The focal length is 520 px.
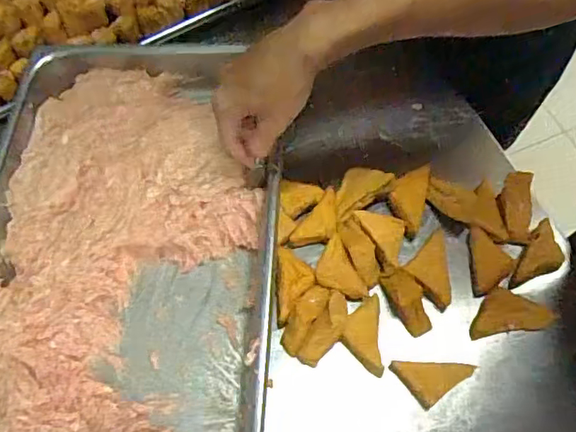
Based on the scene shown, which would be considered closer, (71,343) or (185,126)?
(71,343)

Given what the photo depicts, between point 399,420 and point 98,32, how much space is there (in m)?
0.62

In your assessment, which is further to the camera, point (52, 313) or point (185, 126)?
point (185, 126)

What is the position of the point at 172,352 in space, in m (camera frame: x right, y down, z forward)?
(-0.124, 0.145, 0.555)

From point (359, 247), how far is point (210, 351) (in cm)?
19.4

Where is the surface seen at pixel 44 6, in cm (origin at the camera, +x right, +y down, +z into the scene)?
(-34.6, -29.7, 73.8)

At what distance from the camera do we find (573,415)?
0.52 metres

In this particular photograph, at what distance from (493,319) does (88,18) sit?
0.66m

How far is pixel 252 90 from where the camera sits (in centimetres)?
46.0

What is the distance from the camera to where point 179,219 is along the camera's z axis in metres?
0.58

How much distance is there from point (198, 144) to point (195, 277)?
0.508 feet

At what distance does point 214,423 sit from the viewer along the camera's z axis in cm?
51.5

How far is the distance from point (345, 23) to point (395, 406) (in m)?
0.38

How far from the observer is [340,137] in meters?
0.67

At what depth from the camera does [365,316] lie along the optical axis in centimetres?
53.4

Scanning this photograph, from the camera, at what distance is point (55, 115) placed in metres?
0.64

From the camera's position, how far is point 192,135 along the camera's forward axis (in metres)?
0.62

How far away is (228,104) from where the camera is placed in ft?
1.57

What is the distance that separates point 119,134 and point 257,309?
0.28 metres

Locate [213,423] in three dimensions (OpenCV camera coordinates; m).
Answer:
(-0.074, 0.205, 0.516)

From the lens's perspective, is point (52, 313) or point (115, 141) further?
point (115, 141)
